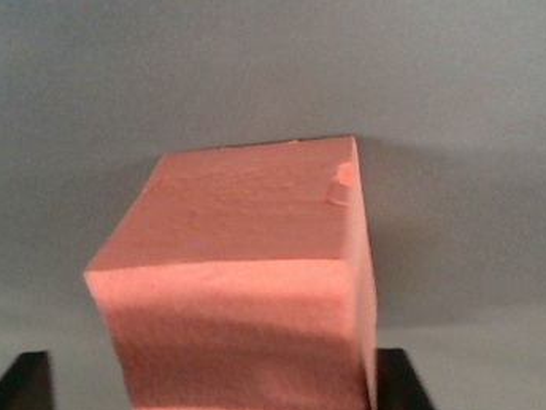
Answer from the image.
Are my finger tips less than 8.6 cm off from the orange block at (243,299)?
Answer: Yes
